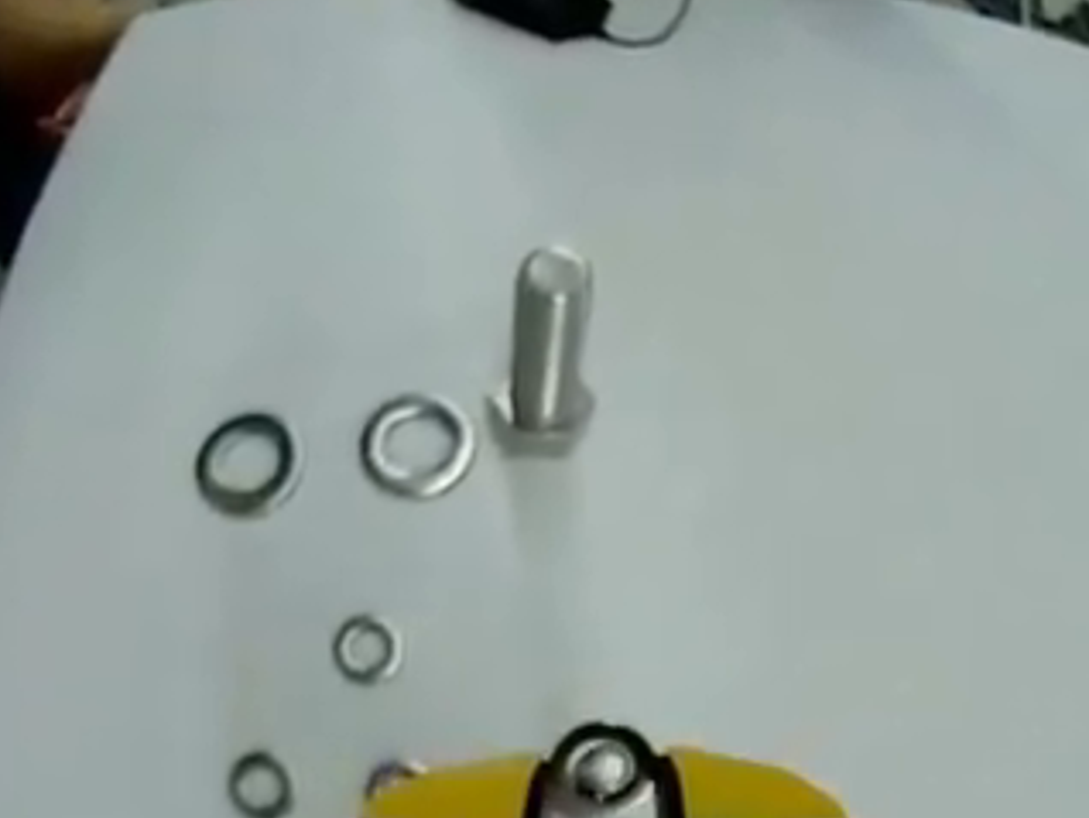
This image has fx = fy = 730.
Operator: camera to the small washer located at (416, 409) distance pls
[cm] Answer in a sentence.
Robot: The z-distance from the camera to the small washer located at (416, 409) is 22.9 cm.
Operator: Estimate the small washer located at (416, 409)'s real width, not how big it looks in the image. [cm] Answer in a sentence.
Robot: Side to side, the width of the small washer located at (416, 409) is about 3.6 cm.
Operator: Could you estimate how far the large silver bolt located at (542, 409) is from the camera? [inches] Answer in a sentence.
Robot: The camera is separated from the large silver bolt located at (542, 409) by 8.3 in.
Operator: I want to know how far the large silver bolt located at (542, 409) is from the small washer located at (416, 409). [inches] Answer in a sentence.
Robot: Measured in 3D, the distance from the large silver bolt located at (542, 409) to the small washer located at (416, 409) is 1.8 in.
